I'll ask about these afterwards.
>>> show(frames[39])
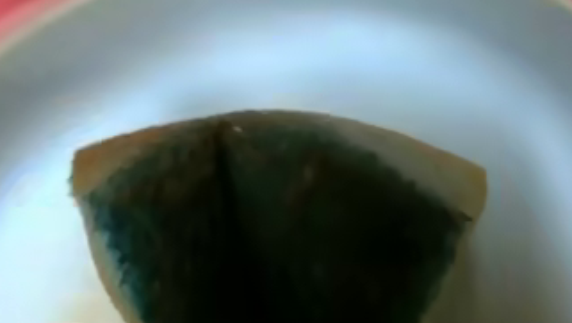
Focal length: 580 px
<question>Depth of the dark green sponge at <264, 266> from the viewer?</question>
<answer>Approximately 6.5 cm</answer>
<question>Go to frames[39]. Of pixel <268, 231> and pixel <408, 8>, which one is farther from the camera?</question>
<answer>Pixel <408, 8></answer>
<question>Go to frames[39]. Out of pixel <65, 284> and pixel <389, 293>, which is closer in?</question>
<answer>Pixel <389, 293></answer>
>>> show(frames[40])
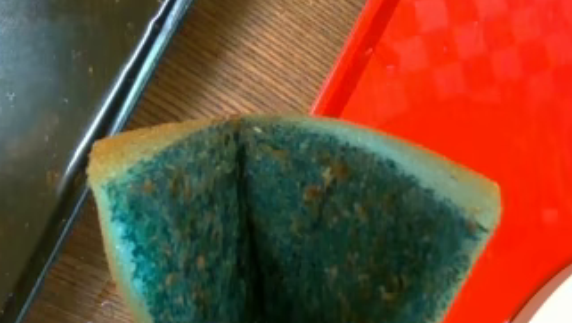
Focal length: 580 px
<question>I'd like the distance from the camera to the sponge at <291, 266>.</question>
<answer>Approximately 7.5 cm</answer>
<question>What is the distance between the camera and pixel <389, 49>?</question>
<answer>Approximately 21.2 cm</answer>
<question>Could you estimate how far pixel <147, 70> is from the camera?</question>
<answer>Approximately 19.0 cm</answer>
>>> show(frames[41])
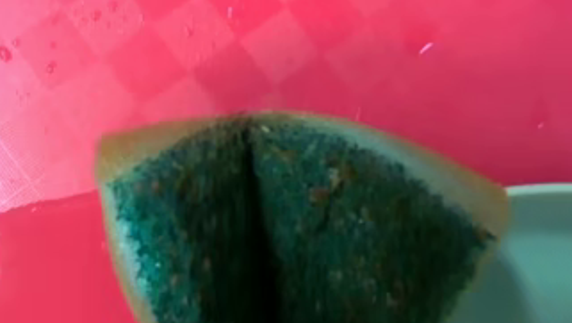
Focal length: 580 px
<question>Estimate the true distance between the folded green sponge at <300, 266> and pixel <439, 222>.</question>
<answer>Approximately 1.8 cm</answer>
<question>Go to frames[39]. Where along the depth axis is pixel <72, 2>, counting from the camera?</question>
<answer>Approximately 10.4 cm</answer>
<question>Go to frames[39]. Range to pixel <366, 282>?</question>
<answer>Approximately 6.7 cm</answer>
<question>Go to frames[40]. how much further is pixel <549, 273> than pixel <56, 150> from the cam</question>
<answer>Approximately 4.6 cm</answer>
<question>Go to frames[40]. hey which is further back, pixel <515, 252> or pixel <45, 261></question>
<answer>Pixel <515, 252></answer>
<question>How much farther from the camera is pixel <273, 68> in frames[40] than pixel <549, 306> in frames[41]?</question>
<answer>8.7 cm</answer>
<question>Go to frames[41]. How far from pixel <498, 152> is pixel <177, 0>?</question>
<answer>Approximately 7.5 cm</answer>
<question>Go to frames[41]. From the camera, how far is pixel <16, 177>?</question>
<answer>Approximately 11.0 cm</answer>
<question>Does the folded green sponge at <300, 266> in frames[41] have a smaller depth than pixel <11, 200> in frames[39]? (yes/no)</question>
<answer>Yes</answer>
